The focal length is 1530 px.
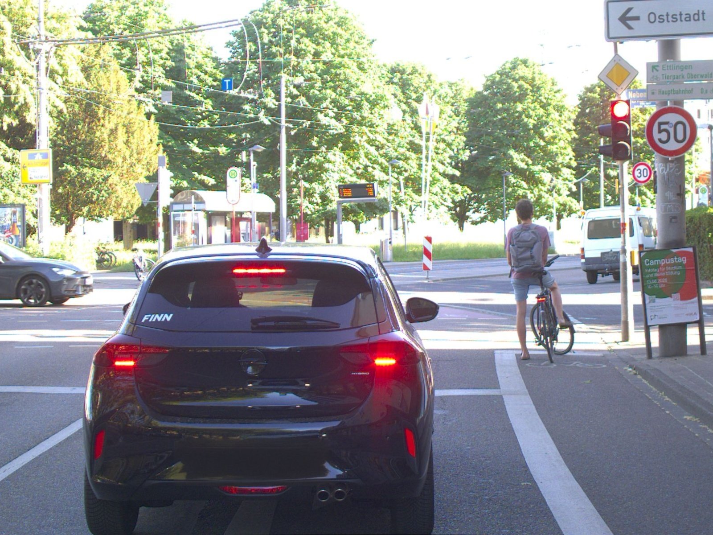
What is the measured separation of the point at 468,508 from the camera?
851cm

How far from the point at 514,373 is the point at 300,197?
198 feet

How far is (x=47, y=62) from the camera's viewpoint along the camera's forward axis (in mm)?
49841

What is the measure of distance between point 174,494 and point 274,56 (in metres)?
68.0

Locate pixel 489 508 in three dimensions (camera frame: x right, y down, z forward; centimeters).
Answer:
(74, 133, 850)

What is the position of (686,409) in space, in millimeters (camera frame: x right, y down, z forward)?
(2833, 1207, 13122)

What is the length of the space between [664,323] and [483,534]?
58.1ft

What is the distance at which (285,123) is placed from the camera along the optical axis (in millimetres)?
74412

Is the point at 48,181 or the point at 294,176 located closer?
the point at 48,181

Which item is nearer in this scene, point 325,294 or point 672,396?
point 325,294

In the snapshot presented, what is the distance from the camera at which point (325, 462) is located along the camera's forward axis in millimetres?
6841

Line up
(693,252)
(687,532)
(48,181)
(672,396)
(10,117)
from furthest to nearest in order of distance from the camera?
1. (10,117)
2. (48,181)
3. (693,252)
4. (672,396)
5. (687,532)

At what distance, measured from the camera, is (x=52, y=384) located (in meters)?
15.0

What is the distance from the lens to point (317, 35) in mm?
74662

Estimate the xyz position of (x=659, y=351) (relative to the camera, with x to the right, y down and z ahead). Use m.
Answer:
(3.82, 1.06, 19.25)

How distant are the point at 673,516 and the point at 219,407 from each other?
8.98ft

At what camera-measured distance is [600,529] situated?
782 centimetres

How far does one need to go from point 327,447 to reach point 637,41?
11522mm

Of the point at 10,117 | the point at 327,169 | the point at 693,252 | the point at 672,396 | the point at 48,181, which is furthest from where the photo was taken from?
the point at 327,169

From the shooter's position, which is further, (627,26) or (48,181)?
(48,181)

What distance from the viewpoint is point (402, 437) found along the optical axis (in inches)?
275

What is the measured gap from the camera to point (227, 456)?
690 cm

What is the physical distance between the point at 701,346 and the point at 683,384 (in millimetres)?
5635
